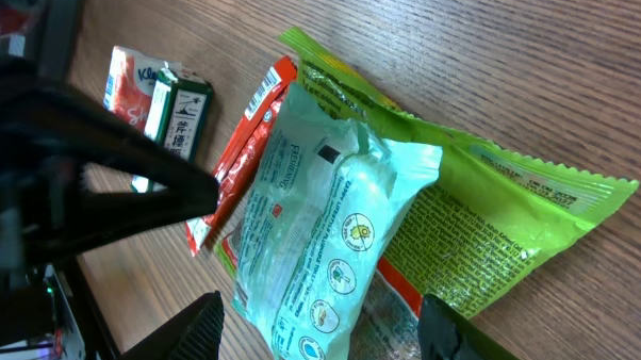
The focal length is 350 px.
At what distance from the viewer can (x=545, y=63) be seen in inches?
5.04

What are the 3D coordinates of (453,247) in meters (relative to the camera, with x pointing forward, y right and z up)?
(0.127, 0.049, -0.025)

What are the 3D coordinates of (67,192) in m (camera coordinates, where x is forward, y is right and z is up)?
(0.137, -0.102, -0.005)

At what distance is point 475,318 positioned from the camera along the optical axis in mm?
144

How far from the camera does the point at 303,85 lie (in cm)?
16.4

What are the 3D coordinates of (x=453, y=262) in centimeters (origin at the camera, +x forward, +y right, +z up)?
(12.7, 4.9, -3.1)

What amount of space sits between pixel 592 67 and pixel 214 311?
0.145 metres

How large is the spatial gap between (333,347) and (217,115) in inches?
7.17

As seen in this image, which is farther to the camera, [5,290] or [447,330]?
[5,290]

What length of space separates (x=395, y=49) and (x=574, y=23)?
7.0 centimetres

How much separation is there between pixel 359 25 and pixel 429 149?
0.097 meters

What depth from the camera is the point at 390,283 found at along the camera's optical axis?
0.481 ft

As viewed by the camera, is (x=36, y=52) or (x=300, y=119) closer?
(x=300, y=119)

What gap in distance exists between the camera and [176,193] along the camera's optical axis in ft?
0.503

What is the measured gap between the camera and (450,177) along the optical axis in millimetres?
127

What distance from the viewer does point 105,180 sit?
0.394 m

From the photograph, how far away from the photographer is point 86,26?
1.347 ft

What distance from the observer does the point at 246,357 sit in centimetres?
23.7

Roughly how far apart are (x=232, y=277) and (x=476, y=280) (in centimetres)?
16.5

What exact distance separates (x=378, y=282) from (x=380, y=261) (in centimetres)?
1.0

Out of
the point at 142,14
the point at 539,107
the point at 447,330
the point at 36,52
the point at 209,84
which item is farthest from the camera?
the point at 36,52

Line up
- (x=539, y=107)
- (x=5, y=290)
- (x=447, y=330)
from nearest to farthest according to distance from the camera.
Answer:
(x=447, y=330) → (x=539, y=107) → (x=5, y=290)

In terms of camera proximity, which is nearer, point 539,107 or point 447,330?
point 447,330
